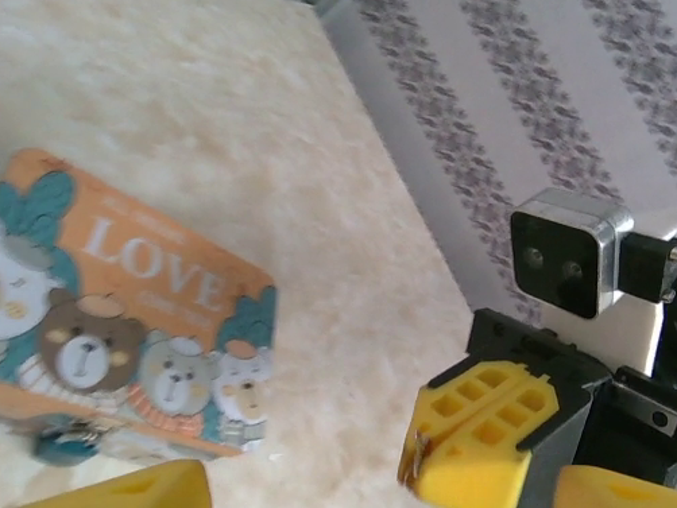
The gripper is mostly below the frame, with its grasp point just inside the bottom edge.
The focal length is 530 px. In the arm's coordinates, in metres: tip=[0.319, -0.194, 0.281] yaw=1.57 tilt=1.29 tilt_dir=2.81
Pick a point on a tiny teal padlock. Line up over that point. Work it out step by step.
Tiny teal padlock: at (62, 441)
Where the gripper would land: left of the image
Error right in the image ≈ 0.016 m
Error up in the image ≈ 0.081 m
Image right, in the arm's axes = (cos(yaw), sin(yaw)) = (cos(1.57), sin(1.57)) = (0.001, 1.000)
Image up, in the arm's axes = (-sin(yaw), cos(yaw)) = (-1.000, 0.001)
Move = error right × image right + error up × image up = 0.016 × (0.001, 1.000) + 0.081 × (-1.000, 0.001) = (-0.081, 0.016) m
Target = tip + move = (0.319, -0.194) + (-0.081, 0.016) = (0.238, -0.178) m
Distance to move = √((-0.081)² + 0.016²) = 0.083 m
Already lined up (within 0.02 m)? 0.083 ≥ 0.02, so no
